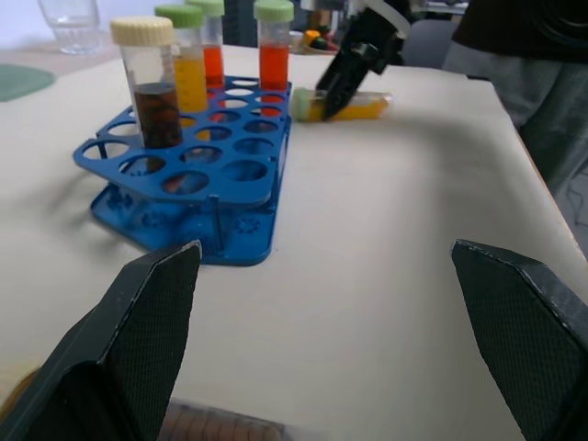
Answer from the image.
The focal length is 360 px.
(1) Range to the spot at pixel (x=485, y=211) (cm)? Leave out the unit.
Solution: 28.2
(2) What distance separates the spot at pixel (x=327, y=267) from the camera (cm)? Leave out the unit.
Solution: 22.1
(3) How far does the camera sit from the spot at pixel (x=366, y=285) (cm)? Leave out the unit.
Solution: 21.0
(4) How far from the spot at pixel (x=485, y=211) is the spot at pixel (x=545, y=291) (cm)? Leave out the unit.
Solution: 24.0
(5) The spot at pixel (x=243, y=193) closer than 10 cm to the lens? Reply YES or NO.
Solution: NO
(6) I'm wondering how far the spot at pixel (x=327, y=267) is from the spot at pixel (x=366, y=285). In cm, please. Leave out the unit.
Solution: 2.6
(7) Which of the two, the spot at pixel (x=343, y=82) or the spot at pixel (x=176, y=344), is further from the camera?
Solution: spot at pixel (x=343, y=82)
